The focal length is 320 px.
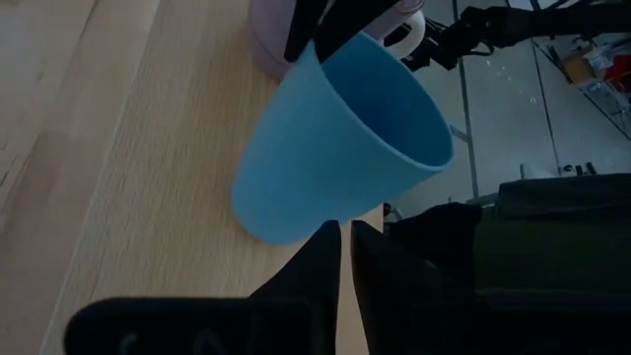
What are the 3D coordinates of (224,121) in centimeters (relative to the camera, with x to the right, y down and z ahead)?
(-6.2, -3.9, 21.0)

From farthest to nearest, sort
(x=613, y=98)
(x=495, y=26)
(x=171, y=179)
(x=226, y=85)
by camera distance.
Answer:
(x=613, y=98), (x=495, y=26), (x=226, y=85), (x=171, y=179)

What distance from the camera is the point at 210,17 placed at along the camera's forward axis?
223 millimetres

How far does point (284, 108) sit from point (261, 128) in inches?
0.87

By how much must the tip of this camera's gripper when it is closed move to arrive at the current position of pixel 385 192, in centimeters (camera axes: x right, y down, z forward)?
(1.9, -1.4, 3.0)

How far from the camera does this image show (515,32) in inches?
22.54

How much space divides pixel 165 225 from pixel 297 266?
13.0cm

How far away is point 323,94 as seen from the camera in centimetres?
11.5

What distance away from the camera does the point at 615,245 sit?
0.561 meters

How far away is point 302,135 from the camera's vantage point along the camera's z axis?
0.129 m

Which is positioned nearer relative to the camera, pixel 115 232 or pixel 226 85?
pixel 115 232

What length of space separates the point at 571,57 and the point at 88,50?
15.637 ft

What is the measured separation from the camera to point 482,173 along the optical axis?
215.8cm

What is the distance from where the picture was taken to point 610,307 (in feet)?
0.115

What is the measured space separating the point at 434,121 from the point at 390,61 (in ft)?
0.126

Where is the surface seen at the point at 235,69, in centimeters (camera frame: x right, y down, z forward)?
(-5.8, -7.9, 22.5)

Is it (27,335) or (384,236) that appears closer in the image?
(384,236)

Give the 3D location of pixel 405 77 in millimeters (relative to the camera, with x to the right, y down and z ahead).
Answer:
(46, -54, 168)

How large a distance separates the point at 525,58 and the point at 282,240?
13.280 ft

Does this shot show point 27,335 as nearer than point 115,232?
No

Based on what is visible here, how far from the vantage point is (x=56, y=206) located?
0.262 metres

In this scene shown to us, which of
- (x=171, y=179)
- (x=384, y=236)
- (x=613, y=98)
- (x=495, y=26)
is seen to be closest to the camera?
(x=384, y=236)

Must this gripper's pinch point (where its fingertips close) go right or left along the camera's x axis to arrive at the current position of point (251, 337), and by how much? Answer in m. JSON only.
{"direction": "left", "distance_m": 0.017}

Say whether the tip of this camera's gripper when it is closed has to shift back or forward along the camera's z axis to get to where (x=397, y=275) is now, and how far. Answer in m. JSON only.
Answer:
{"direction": "back", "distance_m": 0.043}

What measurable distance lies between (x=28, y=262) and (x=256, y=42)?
242 millimetres

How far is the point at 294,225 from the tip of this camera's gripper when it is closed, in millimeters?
63

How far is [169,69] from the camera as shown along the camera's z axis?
0.196m
